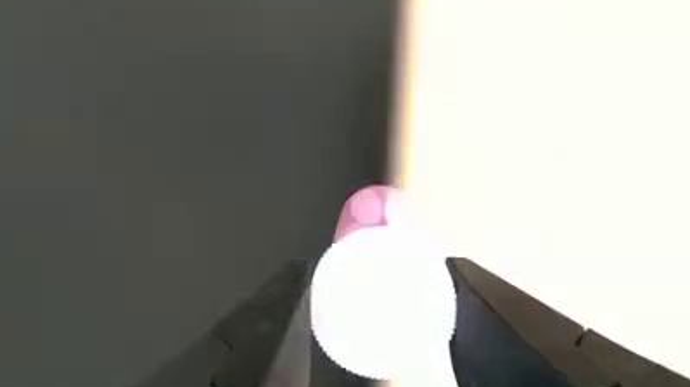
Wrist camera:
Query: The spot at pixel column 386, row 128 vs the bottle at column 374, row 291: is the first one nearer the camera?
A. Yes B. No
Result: B
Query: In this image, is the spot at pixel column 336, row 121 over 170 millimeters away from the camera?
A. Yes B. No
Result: A
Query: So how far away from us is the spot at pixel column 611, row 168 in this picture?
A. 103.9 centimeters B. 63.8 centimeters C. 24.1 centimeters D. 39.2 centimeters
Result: C
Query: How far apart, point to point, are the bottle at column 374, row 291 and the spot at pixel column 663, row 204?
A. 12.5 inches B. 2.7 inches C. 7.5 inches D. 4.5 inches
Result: C
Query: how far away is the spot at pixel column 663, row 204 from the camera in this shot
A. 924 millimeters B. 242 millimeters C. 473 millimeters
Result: B
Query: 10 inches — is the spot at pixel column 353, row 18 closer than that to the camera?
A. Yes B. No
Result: B
